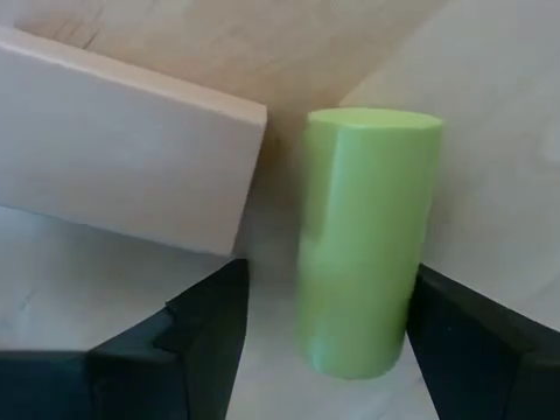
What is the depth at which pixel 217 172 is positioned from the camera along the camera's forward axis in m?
0.078

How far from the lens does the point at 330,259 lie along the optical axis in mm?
84

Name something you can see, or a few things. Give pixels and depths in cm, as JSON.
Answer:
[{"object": "tan bar", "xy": [83, 152], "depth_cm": 7.6}, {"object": "light green cylinder block", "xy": [369, 244], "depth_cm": 8.1}]

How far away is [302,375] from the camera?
135mm

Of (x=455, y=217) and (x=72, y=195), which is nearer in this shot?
(x=72, y=195)

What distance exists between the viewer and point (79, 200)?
0.079 m

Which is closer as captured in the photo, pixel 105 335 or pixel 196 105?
pixel 196 105

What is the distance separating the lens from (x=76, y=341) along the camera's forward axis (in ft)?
0.413

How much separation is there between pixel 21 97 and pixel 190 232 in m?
0.040

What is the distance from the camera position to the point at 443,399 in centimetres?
8.1

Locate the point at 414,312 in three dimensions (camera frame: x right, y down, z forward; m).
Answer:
(0.034, 0.026, 0.094)

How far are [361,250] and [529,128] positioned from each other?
0.065m

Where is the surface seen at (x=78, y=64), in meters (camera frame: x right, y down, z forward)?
(-0.037, -0.027, 0.072)

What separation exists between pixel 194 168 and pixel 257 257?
0.045 m

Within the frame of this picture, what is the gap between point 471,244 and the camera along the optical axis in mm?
116

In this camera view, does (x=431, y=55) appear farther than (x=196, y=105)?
Yes

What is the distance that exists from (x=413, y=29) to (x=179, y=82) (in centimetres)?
5.9

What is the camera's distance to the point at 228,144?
0.077 meters
